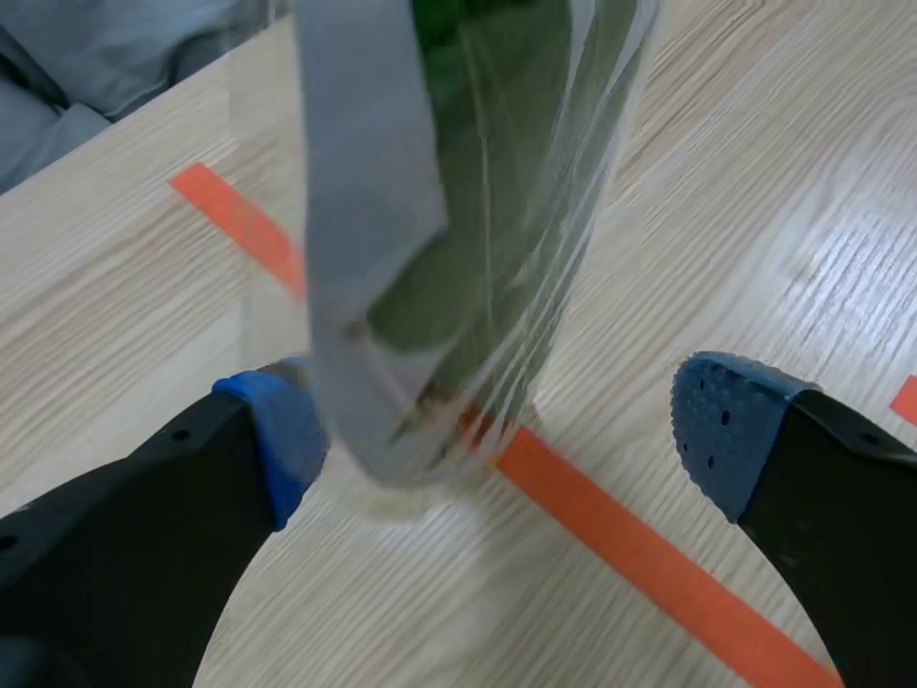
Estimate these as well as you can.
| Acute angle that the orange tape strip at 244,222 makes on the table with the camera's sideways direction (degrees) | 44 |
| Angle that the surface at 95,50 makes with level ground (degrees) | 70 |
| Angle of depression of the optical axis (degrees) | 61 |
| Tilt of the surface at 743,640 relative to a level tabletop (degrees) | 0 |
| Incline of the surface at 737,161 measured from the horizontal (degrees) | 0 |
